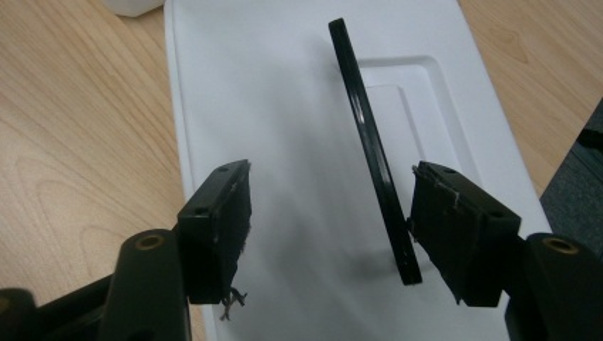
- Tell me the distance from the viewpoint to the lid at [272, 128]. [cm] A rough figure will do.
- about 15 cm
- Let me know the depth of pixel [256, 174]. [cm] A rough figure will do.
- about 14 cm
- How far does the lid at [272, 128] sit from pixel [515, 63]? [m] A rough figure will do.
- about 0.20 m
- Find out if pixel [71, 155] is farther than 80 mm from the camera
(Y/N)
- Y
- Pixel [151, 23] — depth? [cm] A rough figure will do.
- about 17 cm
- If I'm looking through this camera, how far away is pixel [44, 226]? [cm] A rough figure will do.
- about 14 cm
